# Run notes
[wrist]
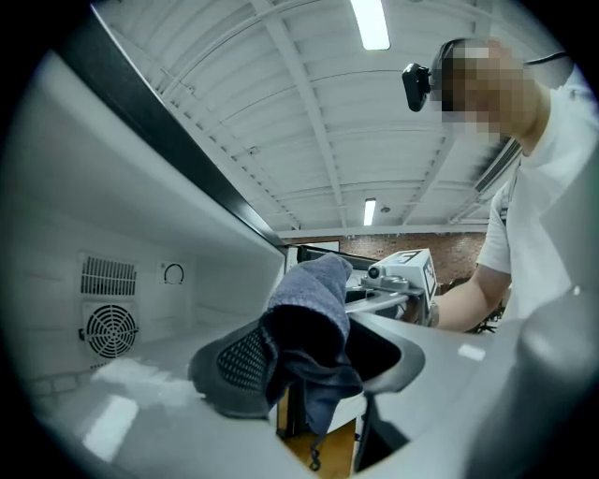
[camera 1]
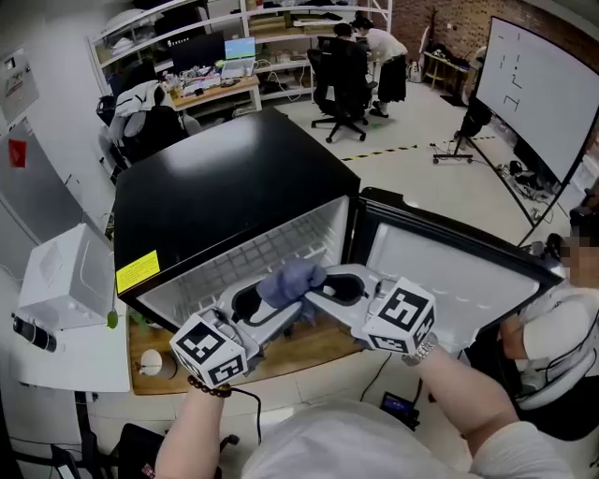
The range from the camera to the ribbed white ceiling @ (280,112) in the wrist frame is one hundred twenty-eight centimetres.
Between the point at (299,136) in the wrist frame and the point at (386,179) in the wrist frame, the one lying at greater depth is the point at (386,179) in the wrist frame.
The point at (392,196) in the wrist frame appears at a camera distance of two hundred sixty-five centimetres.
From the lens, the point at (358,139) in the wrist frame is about one hundred fifty-seven centimetres away.
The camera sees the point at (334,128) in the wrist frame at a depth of one hundred forty-six centimetres.
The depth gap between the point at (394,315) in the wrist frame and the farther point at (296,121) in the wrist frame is one hundred twenty-seven centimetres.
